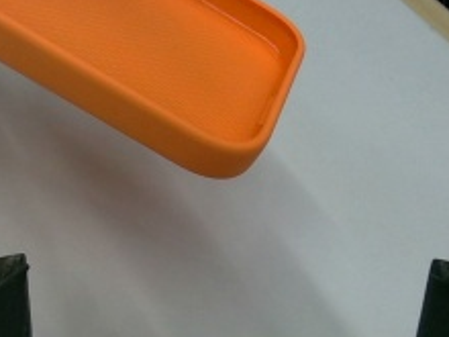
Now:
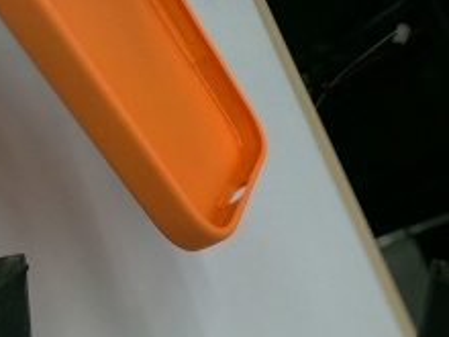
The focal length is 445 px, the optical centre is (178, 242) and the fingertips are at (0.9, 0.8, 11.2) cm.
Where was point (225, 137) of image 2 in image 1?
[261, 54]
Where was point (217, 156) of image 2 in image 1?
[253, 76]
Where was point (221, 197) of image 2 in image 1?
[262, 113]
